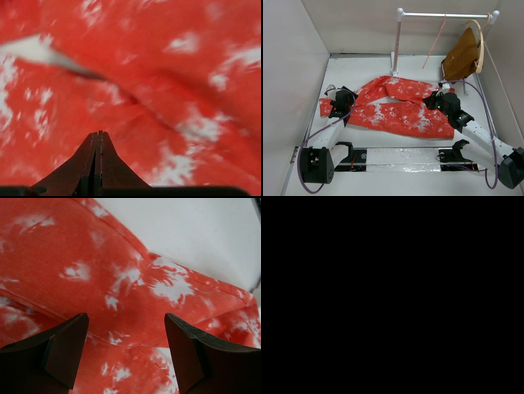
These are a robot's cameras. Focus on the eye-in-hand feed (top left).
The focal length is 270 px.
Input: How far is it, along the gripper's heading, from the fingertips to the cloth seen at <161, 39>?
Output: 15.4 centimetres
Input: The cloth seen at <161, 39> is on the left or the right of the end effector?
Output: right
